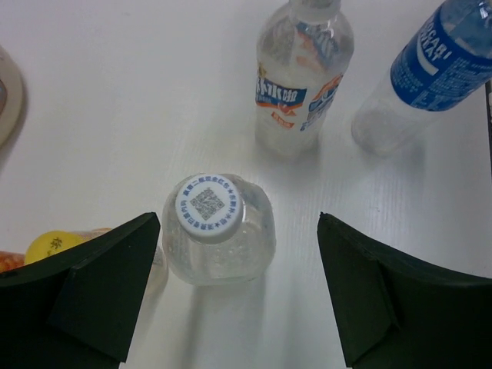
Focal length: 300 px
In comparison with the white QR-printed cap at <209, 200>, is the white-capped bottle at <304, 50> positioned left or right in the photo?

right

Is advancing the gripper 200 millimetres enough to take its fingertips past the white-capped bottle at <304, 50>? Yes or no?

yes

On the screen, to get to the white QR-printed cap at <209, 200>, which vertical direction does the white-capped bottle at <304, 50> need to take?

down

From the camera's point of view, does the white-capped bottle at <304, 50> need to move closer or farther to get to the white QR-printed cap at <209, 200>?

closer

